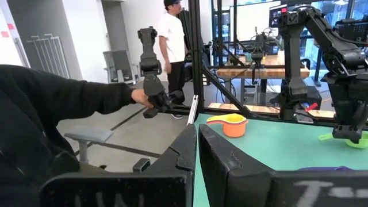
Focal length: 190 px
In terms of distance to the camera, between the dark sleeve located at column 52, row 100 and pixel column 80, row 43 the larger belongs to pixel column 80, row 43.
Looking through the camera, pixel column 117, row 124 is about ten feet away.
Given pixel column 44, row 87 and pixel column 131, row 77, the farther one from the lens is pixel column 131, row 77.
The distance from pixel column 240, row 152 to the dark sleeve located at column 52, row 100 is two feet.
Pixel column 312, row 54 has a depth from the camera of twelve feet.
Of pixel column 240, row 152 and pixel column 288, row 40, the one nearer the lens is pixel column 240, row 152.
